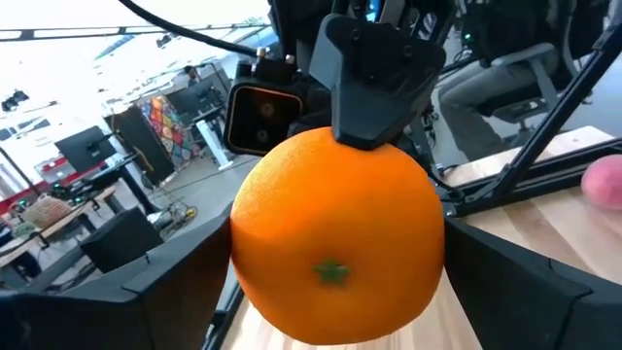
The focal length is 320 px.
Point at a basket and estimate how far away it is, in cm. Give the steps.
Position in the image: (49, 209)
Edges: (33, 223), (60, 200)
Size in the image = √((60 − 33)² + (223 − 200)²) = 35 px
True size ≈ 30.5 cm
Distance = focal length × true size ÷ size in the image = 320 × 30.5 ÷ 35 = 278.9 cm
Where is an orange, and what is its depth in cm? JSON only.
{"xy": [337, 232], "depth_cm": 8.9}
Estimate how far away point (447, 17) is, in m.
0.166
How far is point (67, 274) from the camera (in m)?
3.078
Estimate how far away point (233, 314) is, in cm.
56.0
